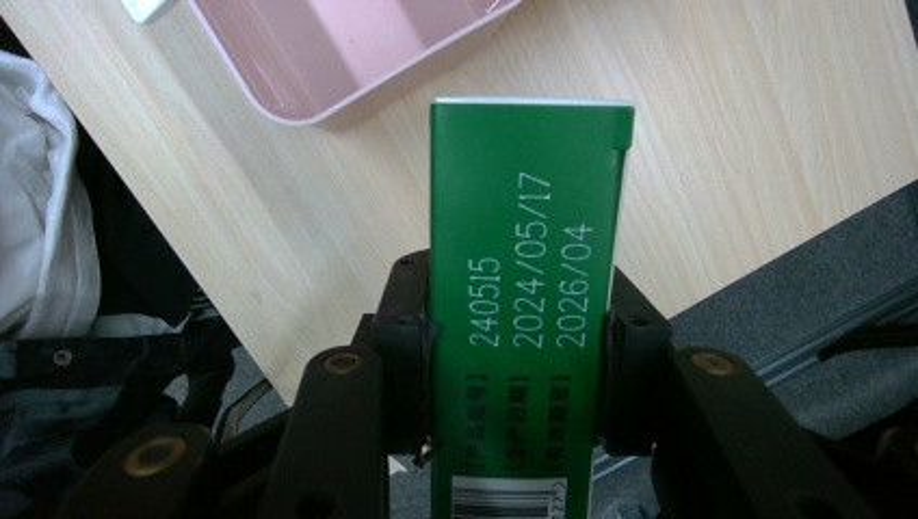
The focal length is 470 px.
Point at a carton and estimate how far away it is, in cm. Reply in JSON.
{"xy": [527, 282], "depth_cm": 7.4}
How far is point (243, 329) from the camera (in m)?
0.38
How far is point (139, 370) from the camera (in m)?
0.44
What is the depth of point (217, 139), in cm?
34.7
